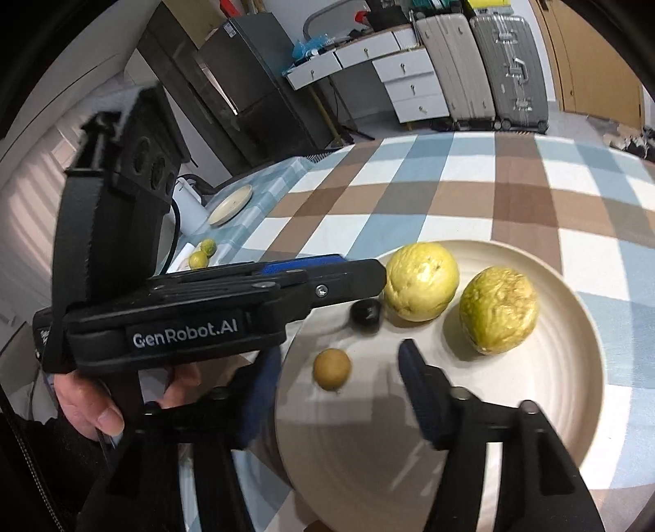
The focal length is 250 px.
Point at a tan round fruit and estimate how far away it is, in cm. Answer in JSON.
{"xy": [333, 366], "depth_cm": 15.5}
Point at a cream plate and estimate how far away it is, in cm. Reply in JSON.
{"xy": [235, 202], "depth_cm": 78.4}
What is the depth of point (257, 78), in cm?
138.6
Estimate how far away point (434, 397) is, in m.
0.076
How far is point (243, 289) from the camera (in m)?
0.072
